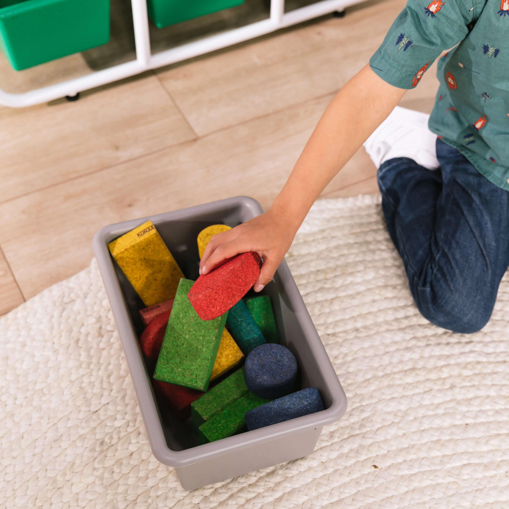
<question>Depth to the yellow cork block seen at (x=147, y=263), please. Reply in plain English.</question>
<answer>The range from the camera to the yellow cork block seen at (x=147, y=263) is 99.1cm.</answer>
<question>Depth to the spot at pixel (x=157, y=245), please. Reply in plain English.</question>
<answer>The range from the camera to the spot at pixel (x=157, y=245) is 98.4cm.</answer>
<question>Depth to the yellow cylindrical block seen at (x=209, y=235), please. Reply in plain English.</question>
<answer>The range from the camera to the yellow cylindrical block seen at (x=209, y=235) is 99.4cm.</answer>
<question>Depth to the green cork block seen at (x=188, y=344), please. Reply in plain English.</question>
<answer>The range from the camera to the green cork block seen at (x=188, y=344) is 94.4cm.</answer>
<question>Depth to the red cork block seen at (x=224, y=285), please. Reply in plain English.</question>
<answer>The range from the camera to the red cork block seen at (x=224, y=285) is 87.3cm.</answer>
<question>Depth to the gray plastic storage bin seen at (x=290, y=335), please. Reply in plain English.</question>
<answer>The range from the camera to the gray plastic storage bin seen at (x=290, y=335) is 98.5cm.</answer>
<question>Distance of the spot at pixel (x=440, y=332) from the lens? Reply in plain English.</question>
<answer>Looking through the camera, the spot at pixel (x=440, y=332) is about 115.0cm away.</answer>
